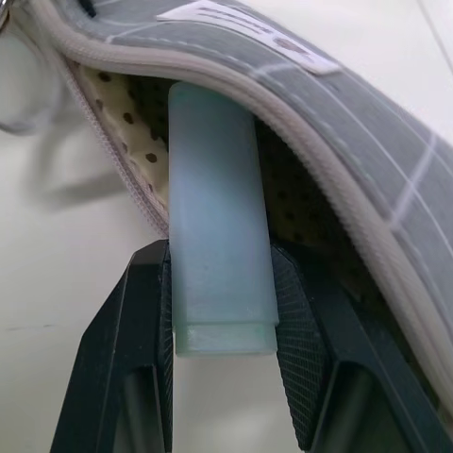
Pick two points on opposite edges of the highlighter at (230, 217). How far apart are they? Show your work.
Physical span ≈ 2.2 cm
Edge pixels: (169, 220), (266, 216)
Span in pixels = √((266 - 169)² + (220 - 216)²) = 97 px
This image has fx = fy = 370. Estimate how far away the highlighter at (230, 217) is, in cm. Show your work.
Distance from the camera = focal length · physical span / span in pixels = 370 · 2.2 / 97 = 8.4 cm
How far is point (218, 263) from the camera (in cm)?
8.1
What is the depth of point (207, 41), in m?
0.08
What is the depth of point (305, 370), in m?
0.07
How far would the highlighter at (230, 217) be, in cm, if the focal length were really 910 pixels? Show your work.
Distance from the camera = focal length · physical span / span in pixels = 910 · 2.2 / 97 = 20.6 cm
